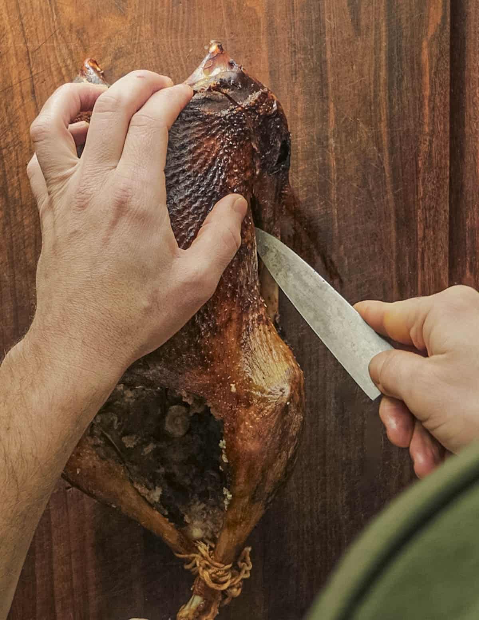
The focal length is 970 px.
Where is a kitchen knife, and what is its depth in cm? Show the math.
Position in the image: (324, 311)
Edges: (256, 229), (380, 393)
Size in pixels = √((380 − 256)² + (393 − 229)²) = 206 px
True size ≈ 14.7 cm
Distance = focal length × true size ÷ size in pixels = 970 × 14.7 ÷ 206 = 69.2 cm
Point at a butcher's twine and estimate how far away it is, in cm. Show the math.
Position in the image: (218, 570)
Edges: (175, 553), (242, 581)
Size in pixels = √((242 − 175)² + (581 − 553)²) = 73 px
True size ≈ 5.4 cm
Distance = focal length × true size ÷ size in pixels = 970 × 5.4 ÷ 73 = 71.8 cm
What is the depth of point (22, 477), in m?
0.62
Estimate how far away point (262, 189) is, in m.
0.73
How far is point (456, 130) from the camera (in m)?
0.84
